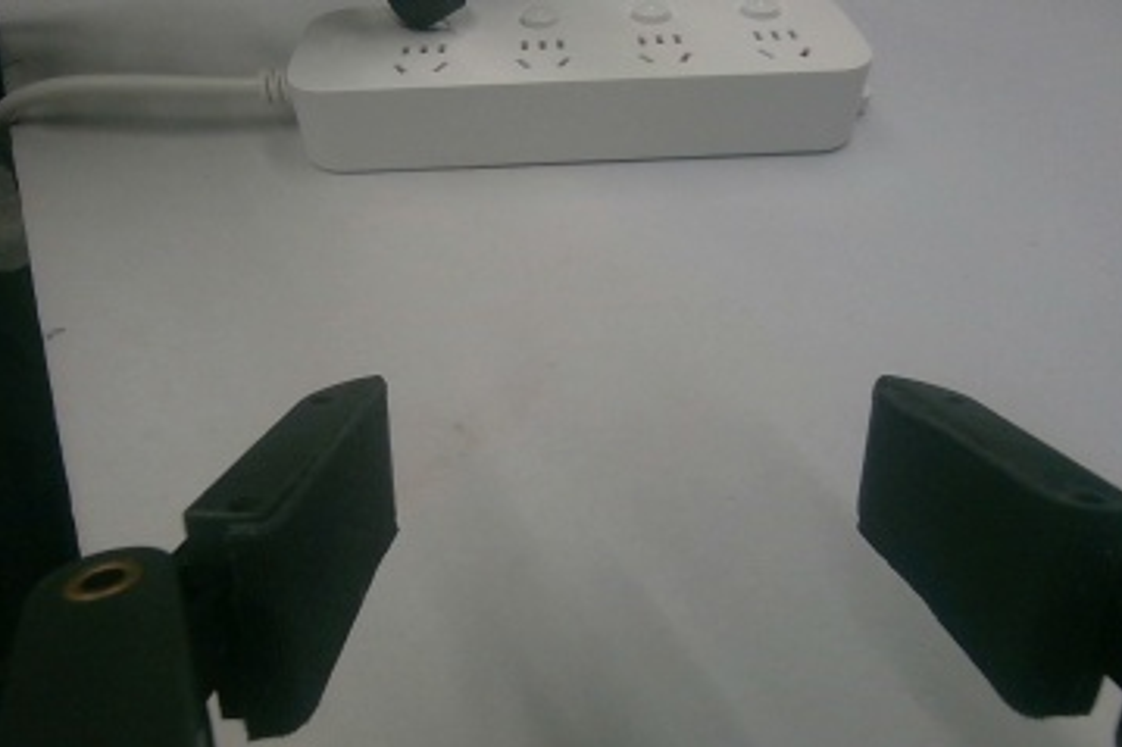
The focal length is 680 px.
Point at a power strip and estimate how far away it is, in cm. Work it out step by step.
Location: (573, 79)
Edges: (292, 91), (866, 66)
Size in pixels = √((866 − 292)² + (91 − 66)²) = 575 px
Physical size ≈ 19.1 cm
Depth = focal length × physical size ÷ size in pixels = 680 × 19.1 ÷ 575 = 22.6 cm
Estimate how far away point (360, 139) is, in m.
0.233
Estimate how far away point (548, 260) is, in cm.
21.1
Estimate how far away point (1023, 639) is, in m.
0.071
